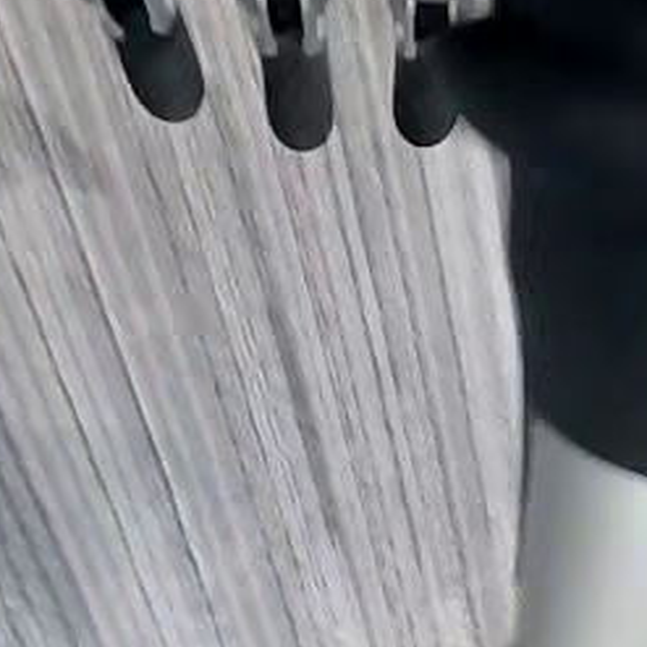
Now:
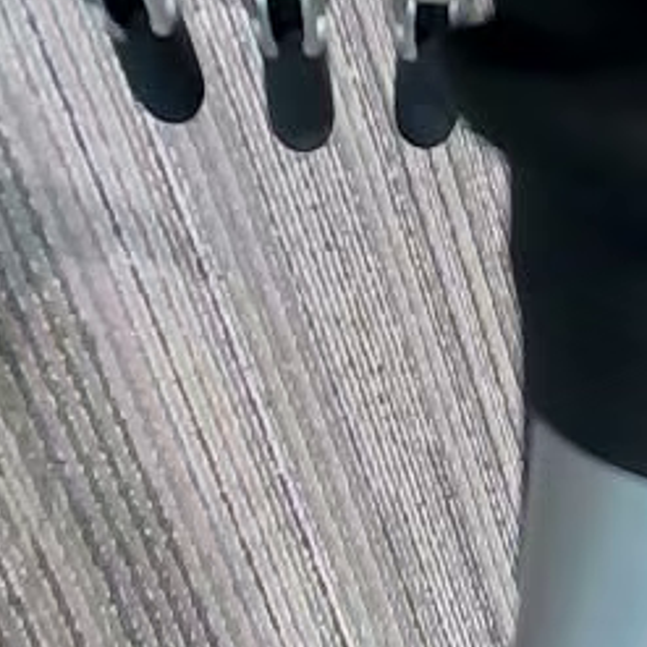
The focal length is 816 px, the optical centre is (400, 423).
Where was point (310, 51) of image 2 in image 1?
on the gripper
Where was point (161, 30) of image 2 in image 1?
on the gripper
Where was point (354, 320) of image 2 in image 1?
out of view
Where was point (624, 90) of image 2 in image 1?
on the gripper
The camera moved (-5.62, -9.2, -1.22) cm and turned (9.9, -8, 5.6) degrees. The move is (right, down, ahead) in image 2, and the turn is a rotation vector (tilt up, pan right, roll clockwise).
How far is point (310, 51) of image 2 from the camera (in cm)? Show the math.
In image 1: it moves with the camera, so can't triangulate
Depth ≈ 15.6 cm
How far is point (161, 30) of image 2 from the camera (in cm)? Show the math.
In image 1: it moves with the camera, so can't triangulate
Depth ≈ 14.3 cm
